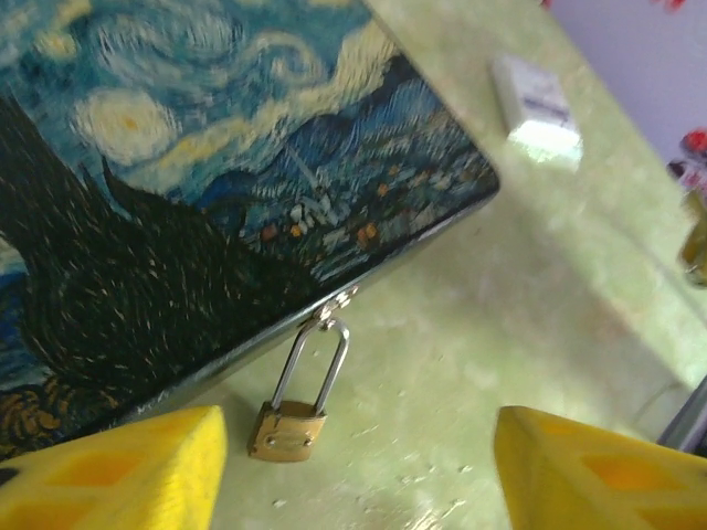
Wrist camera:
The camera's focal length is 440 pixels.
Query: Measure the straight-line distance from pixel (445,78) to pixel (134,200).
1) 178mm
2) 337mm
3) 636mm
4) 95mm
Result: 2) 337mm
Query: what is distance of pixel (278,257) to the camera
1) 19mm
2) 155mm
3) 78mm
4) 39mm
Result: 2) 155mm
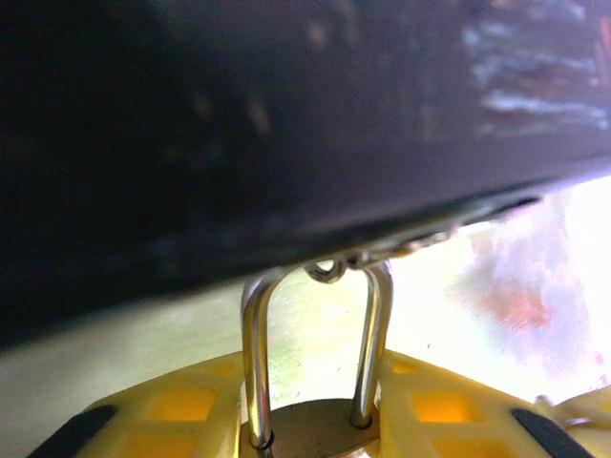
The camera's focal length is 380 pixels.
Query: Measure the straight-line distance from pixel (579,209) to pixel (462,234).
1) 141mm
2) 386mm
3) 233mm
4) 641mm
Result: 1) 141mm
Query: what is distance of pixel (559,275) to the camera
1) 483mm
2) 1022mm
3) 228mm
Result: 3) 228mm
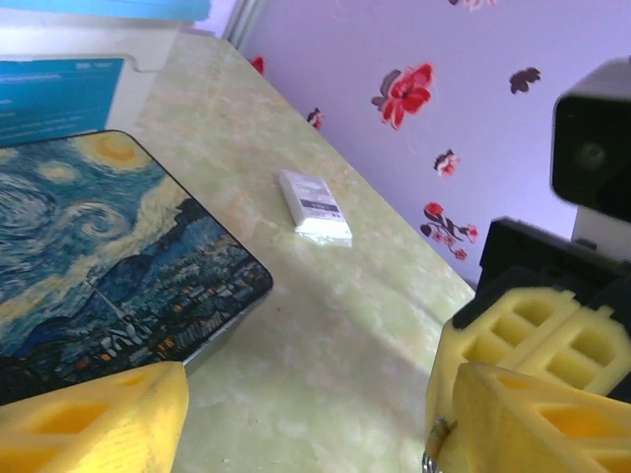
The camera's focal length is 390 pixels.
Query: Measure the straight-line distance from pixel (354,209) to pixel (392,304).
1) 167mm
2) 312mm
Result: 1) 167mm
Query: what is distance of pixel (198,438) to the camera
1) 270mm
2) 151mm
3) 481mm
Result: 1) 270mm
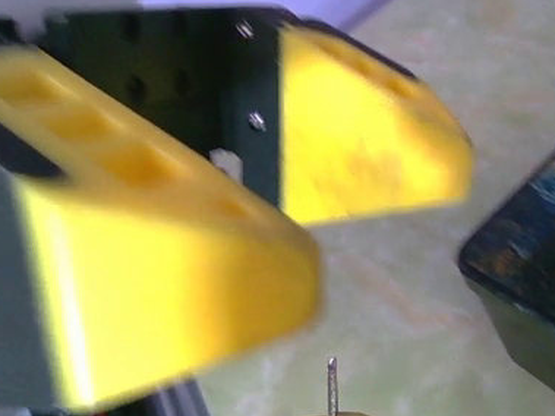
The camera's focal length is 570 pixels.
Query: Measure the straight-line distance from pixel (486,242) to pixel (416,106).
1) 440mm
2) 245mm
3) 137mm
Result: 3) 137mm
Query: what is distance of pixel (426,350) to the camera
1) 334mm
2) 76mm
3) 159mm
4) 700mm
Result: 1) 334mm
